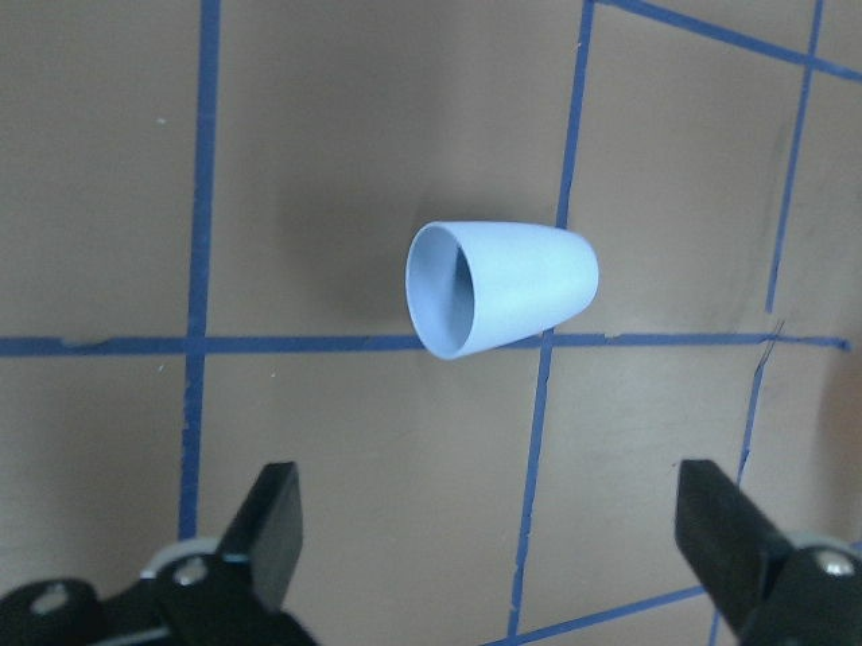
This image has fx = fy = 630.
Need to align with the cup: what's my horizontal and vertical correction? 0.010 metres right, 0.021 metres up.
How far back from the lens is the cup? 0.338 metres.
